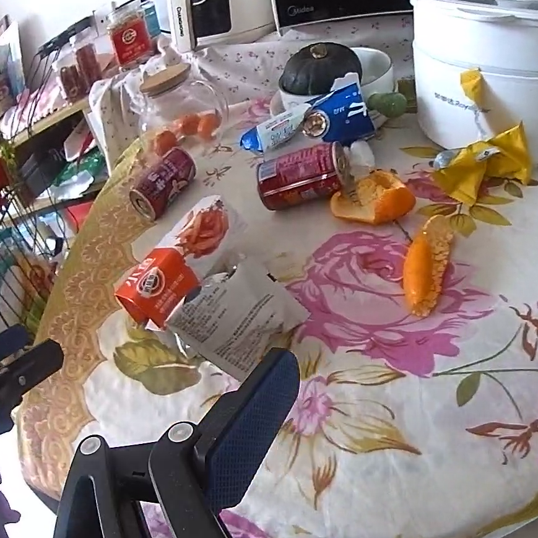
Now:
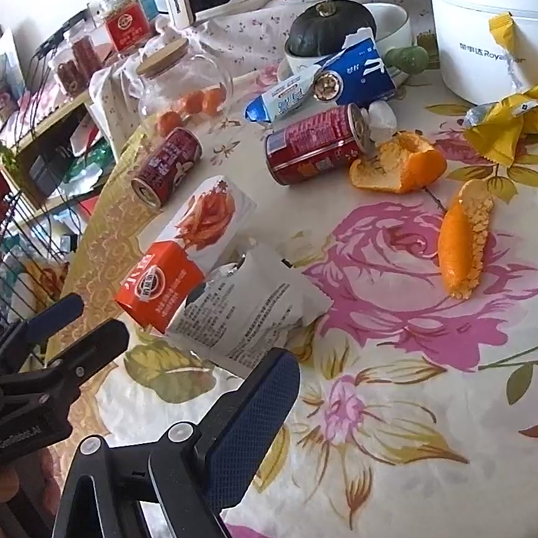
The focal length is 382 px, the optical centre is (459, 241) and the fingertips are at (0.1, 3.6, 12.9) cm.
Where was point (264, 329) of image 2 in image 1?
[249, 331]
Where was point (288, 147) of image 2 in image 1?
[278, 175]
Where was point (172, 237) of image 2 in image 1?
[172, 245]
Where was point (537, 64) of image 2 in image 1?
[500, 114]
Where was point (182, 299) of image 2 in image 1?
[179, 299]
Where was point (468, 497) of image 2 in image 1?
[421, 484]
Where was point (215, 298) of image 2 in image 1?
[210, 299]
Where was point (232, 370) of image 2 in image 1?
[220, 366]
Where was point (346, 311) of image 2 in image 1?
[321, 322]
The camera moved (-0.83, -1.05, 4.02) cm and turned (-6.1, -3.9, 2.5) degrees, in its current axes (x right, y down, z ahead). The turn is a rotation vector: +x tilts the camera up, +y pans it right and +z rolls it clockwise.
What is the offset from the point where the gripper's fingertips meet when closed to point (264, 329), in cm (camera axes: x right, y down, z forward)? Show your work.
In image 1: (249, 331)
Lens distortion: too large to triangulate
Depth by eye: about 20.0 cm
Right of the camera: about -11.5 cm
Down from the camera: about 5.2 cm
From the fingertips = (right, down, depth) - fingertips = (-11.5, 5.2, 20.0) - (0.1, 3.6, 12.9) = (-11.6, 1.6, 7.1) cm
Between the fingers? no
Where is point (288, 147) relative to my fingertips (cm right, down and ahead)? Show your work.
In image 1: (278, 175)
Lens distortion: too large to triangulate
Depth by eye: about 29.2 cm
Right of the camera: about -14.4 cm
Down from the camera: about -8.0 cm
From the fingertips = (right, down, depth) - fingertips = (-14.4, -8.0, 29.2) - (0.1, 3.6, 12.9) = (-14.5, -11.6, 16.3) cm
Between the fingers? no
